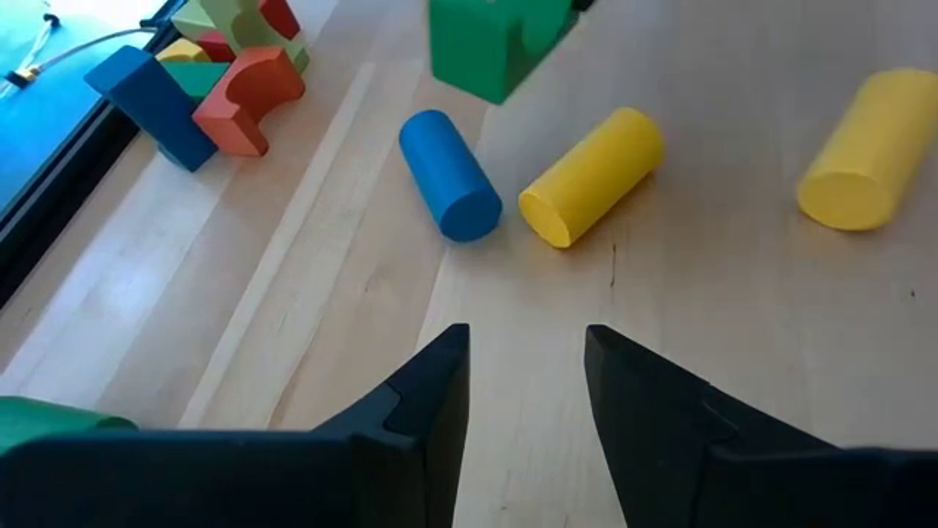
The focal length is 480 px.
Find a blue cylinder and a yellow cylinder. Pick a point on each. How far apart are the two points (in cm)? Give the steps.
Blue cylinder: at (450, 173), depth ≈ 20.2 cm
Yellow cylinder: at (589, 176), depth ≈ 18.8 cm
Offset across the image ≈ 5.6 cm
Depth offset = 20.2 - 18.8 = 1.4 cm
Straight-line distance = sqrt(offset across the image^2 + depth offset^2) = sqrt(5.6^2 + 1.4^2) = 5.8 cm
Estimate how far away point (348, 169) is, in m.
0.255
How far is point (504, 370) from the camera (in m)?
0.181
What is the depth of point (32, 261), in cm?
26.5
